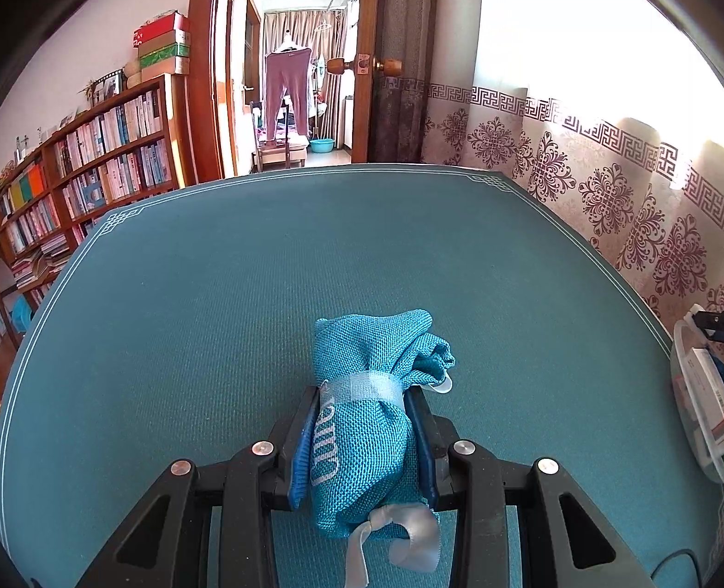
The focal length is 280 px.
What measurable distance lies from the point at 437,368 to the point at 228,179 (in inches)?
17.21

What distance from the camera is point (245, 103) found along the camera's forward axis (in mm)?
2286

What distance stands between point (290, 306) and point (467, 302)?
0.136m

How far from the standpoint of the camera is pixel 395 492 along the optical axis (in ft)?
0.253

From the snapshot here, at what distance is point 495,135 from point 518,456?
28.55 inches

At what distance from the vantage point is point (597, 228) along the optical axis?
39.8cm

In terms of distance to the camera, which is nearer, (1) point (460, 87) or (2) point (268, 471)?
(2) point (268, 471)

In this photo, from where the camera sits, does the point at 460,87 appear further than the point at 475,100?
Yes

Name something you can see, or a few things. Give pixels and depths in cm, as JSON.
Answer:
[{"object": "green table mat", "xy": [225, 296], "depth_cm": 20.8}, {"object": "teal woven pouch", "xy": [368, 411], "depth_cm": 8.9}, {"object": "pale ribbon", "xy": [425, 539], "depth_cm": 6.2}]

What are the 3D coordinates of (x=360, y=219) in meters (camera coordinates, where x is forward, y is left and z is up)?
(0.302, 0.002, 0.081)

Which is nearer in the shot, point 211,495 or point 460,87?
point 211,495

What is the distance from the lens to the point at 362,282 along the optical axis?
225 millimetres

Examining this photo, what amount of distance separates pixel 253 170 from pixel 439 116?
8.838ft

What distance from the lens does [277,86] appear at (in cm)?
196.8

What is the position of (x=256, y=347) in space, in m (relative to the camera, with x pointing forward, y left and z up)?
(0.174, 0.068, -0.034)

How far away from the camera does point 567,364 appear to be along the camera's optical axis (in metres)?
0.171

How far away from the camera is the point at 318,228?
285mm

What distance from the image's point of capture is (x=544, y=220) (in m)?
0.363
